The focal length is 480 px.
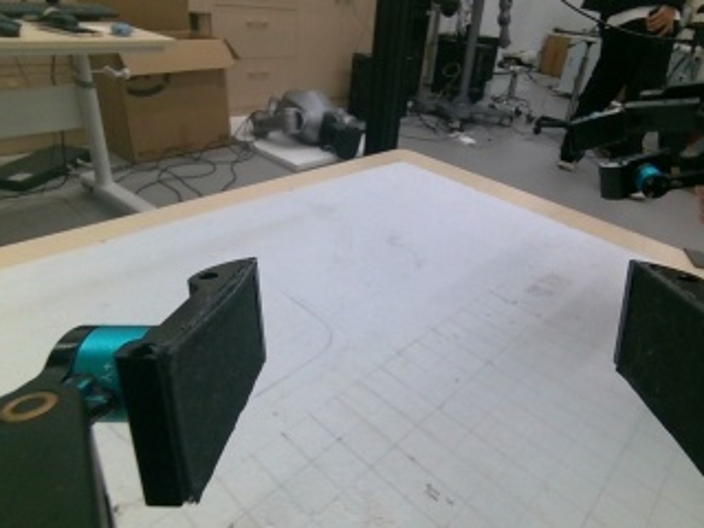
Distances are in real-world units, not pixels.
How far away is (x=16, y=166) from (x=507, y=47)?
323.3 cm

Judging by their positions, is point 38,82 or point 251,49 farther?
point 251,49

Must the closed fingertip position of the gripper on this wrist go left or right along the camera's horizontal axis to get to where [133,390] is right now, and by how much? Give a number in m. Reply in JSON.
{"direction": "left", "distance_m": 0.049}

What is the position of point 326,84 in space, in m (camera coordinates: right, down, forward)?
(-0.168, -1.245, 3.338)

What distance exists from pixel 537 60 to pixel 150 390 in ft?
14.172

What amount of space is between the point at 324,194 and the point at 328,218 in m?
0.061

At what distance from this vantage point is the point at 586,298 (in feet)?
1.306

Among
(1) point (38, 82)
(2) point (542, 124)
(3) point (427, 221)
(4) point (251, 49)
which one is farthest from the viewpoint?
(2) point (542, 124)

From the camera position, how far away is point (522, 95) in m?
3.775

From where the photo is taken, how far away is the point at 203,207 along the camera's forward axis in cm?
52.5

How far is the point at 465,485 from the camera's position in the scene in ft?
0.792

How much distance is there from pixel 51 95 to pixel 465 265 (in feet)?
5.932

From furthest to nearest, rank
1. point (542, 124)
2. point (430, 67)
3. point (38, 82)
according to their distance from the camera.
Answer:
point (430, 67)
point (542, 124)
point (38, 82)

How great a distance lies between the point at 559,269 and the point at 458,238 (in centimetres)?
10.3

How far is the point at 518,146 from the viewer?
3178mm

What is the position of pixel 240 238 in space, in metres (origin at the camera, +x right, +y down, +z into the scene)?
(-0.100, -0.023, 0.448)

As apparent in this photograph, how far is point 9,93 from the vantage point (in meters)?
1.640

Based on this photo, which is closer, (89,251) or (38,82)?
(89,251)

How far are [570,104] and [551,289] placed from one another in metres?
3.739

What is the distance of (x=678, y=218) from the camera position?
2.317 m

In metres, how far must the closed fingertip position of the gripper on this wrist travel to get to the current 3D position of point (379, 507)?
0.162

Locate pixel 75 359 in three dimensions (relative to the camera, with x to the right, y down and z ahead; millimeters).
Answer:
(-44, 15, 80)

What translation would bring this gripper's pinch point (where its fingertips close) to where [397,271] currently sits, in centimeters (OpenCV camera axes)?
(2.0, -0.1, 30.4)

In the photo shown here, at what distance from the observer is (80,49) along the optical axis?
132.4 cm

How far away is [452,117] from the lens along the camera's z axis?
3.458 metres

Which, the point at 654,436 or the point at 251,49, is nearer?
the point at 654,436

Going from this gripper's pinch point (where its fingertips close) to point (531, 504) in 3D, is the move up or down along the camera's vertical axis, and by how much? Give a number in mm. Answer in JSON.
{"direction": "down", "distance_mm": 114}
